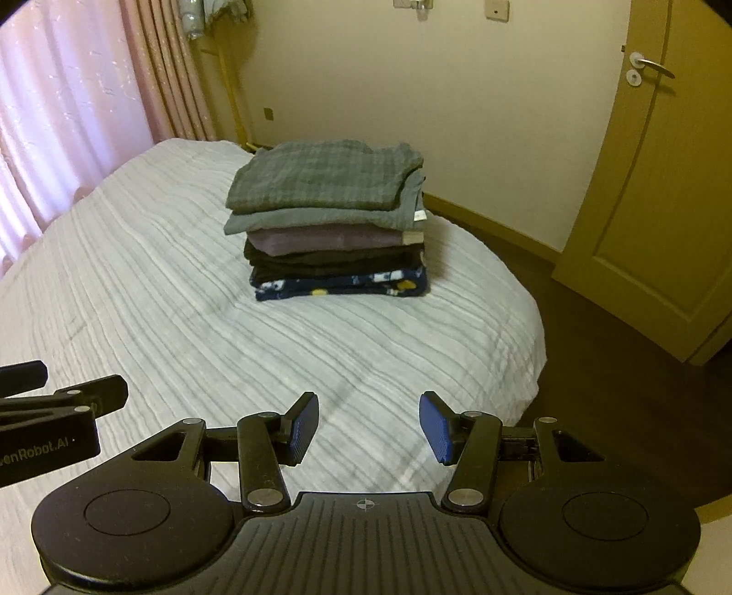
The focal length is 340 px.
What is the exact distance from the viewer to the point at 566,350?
1.143m

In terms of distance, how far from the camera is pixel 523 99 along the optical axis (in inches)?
39.56

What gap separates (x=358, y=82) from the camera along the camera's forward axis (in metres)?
1.377

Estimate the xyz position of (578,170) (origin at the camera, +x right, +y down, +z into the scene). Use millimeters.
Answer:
(834, -577, 1058)

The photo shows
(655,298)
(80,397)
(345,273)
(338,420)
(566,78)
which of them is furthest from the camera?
(655,298)

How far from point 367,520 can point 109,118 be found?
2033 mm

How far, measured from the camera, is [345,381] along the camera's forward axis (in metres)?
0.476

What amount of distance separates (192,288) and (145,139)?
1547 mm

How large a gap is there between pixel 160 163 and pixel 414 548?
1289mm

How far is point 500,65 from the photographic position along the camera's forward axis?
0.956m

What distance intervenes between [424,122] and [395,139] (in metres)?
0.204

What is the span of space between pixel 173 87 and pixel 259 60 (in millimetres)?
551

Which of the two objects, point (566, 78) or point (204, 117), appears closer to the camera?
point (566, 78)

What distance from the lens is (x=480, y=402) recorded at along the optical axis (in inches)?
17.59

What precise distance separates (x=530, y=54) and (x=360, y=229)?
1083 mm

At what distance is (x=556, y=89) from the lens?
889mm

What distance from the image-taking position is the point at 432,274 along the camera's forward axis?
1.933 feet

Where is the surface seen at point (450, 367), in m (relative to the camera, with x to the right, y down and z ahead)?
(0.119, 0.072, 0.471)

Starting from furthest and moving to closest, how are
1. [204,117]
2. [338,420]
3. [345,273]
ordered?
[204,117], [345,273], [338,420]

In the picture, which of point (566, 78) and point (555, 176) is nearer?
point (566, 78)

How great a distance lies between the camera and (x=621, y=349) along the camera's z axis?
1121mm

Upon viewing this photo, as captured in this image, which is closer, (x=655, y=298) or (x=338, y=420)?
(x=338, y=420)

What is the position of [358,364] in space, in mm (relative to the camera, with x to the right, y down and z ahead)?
(-12, 69, 491)
